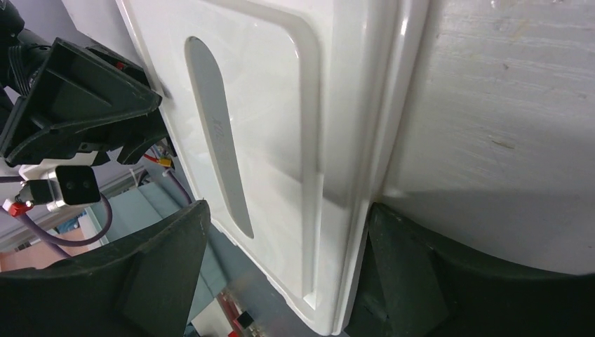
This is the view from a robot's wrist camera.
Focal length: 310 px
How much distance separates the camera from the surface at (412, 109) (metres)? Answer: 0.106 m
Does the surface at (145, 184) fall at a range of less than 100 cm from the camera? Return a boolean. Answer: true
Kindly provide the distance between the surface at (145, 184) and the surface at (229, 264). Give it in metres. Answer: 0.269 m
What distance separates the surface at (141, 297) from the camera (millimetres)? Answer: 81 mm
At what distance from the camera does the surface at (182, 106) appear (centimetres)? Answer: 23.2 cm
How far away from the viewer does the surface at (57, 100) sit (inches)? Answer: 8.9 in
